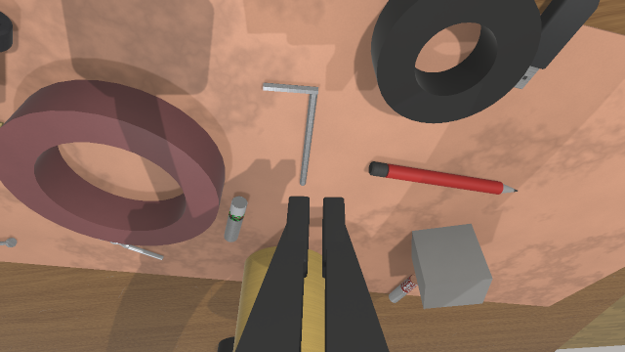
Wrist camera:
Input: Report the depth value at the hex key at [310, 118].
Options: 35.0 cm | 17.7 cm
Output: 17.7 cm
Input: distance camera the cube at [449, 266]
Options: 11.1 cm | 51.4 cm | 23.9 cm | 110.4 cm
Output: 23.9 cm
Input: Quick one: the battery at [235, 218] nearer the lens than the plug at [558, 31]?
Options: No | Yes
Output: No
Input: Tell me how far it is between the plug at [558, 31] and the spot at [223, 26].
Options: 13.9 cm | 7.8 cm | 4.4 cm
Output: 13.9 cm
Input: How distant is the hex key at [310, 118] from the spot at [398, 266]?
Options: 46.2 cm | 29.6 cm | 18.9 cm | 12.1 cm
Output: 18.9 cm
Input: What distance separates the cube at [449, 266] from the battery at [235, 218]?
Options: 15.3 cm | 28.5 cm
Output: 15.3 cm
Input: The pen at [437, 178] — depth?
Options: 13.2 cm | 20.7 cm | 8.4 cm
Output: 20.7 cm
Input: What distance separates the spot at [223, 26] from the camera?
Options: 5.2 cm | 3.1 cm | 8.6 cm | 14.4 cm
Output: 14.4 cm
